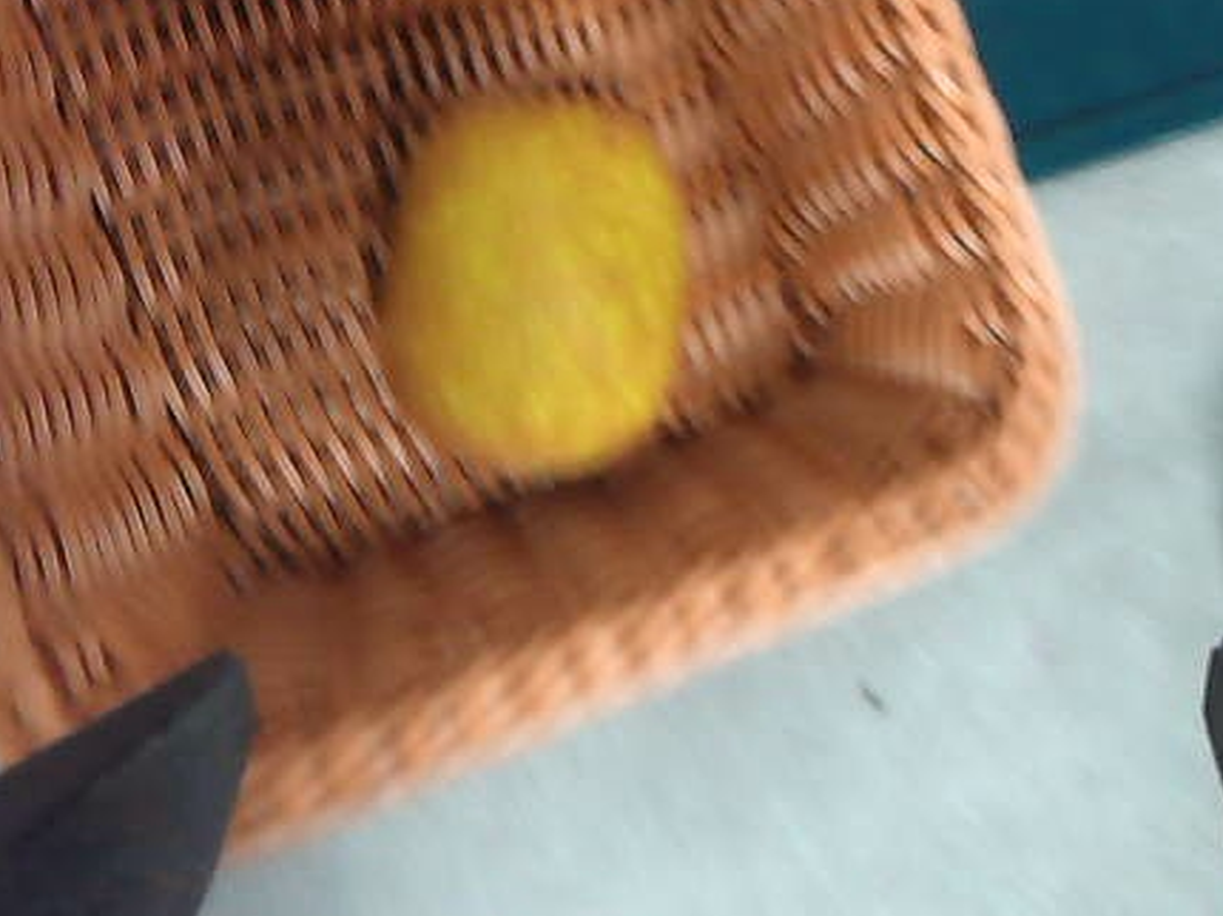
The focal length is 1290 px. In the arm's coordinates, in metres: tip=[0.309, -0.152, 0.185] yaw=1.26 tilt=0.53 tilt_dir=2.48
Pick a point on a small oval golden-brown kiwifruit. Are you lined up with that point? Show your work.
Small oval golden-brown kiwifruit: pixel (538, 285)
Spot straight below the gripper: (626, 624)
Gap right in the image: about -0.016 m
Gap up in the image: about 0.059 m
Image right, in the arm's axes = (cos(yaw), sin(yaw)) = (cos(1.26), sin(1.26)) = (0.306, 0.952)
Image up, in the arm's axes = (-sin(yaw), cos(yaw)) = (-0.952, 0.306)
Move = gap right * image right + gap up * image up = -0.016 * (0.306, 0.952) + 0.059 * (-0.952, 0.306) = (-0.061, 0.003) m
Goal = tip + move = (0.309, -0.152) + (-0.061, 0.003) = (0.248, -0.149) m
Distance to move = sqrt((-0.061)^2 + 0.003^2) = 0.061 m
Lined up (within 0.02 m)? 0.061 >= 0.02, so no
